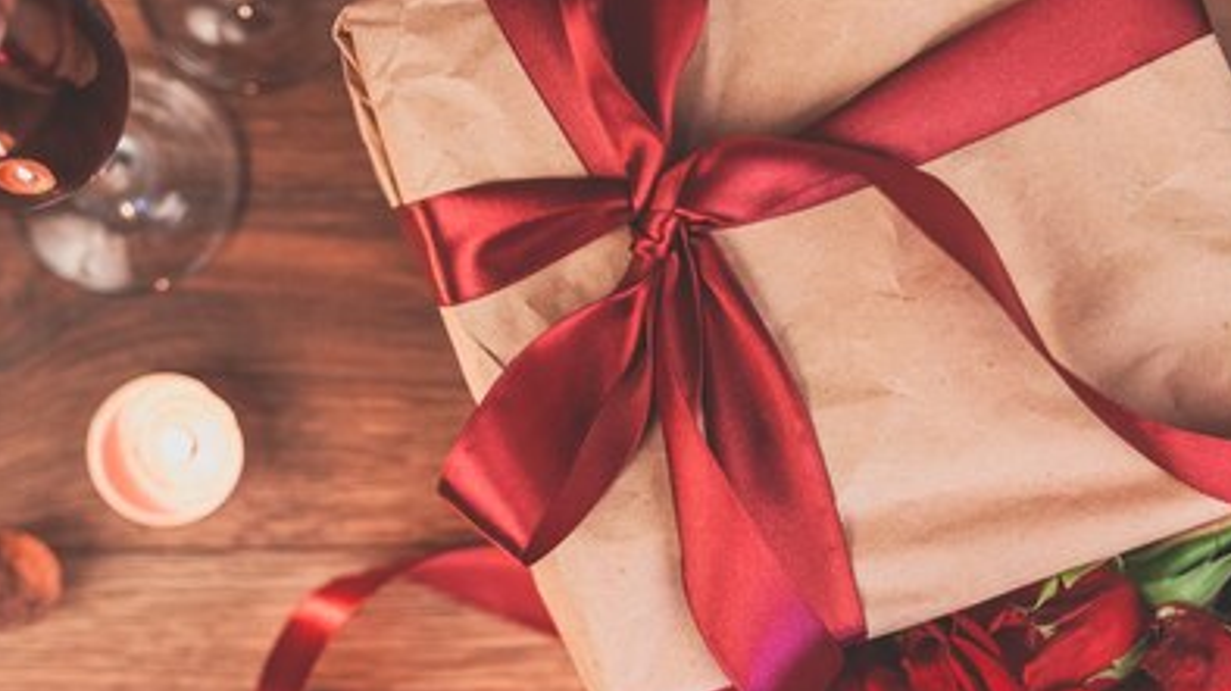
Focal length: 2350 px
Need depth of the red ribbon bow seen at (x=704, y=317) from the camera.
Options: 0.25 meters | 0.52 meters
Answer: 0.52 meters
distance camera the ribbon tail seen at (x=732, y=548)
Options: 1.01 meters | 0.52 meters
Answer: 0.52 meters
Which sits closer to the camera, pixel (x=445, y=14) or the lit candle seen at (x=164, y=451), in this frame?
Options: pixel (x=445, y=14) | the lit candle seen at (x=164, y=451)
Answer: pixel (x=445, y=14)
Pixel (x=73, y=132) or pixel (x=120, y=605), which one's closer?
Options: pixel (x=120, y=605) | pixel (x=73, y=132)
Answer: pixel (x=73, y=132)
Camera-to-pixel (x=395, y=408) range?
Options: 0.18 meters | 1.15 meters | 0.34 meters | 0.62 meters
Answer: 0.62 meters
